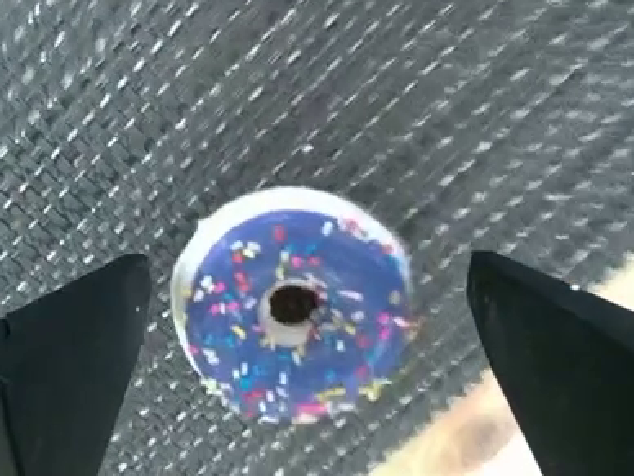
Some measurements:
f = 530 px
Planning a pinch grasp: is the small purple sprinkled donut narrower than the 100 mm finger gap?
yes
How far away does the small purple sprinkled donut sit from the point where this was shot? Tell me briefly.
It's about 107 mm away.
